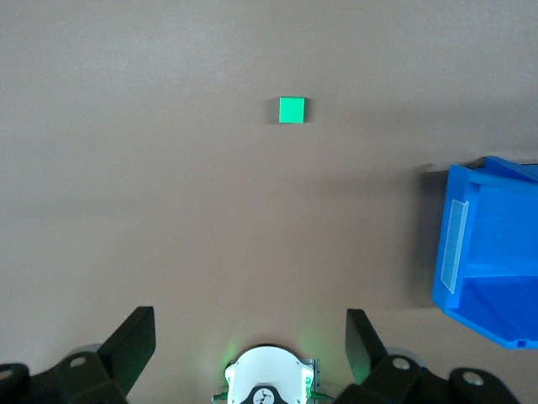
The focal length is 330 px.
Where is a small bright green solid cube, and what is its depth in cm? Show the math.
Pixel: (292, 105)
Edge pixels: (279, 110), (304, 110)
Size in pixels = 304 - 279 = 25 px
True size: about 3.6 cm
Depth = focal length * true size / size in pixels = 330 * 3.6 / 25 = 47.5 cm
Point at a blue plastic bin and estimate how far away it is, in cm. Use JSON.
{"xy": [486, 271], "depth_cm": 57.9}
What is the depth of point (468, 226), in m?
0.47
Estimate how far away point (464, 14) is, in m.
0.44
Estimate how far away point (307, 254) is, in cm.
59.0
